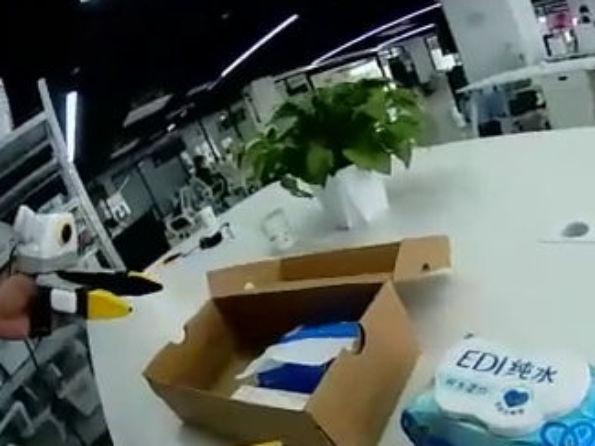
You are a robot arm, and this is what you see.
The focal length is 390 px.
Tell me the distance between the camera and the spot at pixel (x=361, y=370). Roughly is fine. Depth: 28 cm.
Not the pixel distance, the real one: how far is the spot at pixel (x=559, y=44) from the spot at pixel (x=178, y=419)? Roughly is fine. About 592 cm.
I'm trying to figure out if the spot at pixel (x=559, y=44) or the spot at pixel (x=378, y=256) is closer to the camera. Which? Looks like the spot at pixel (x=378, y=256).
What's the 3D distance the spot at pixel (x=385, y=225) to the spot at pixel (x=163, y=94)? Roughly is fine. 580 cm or so.
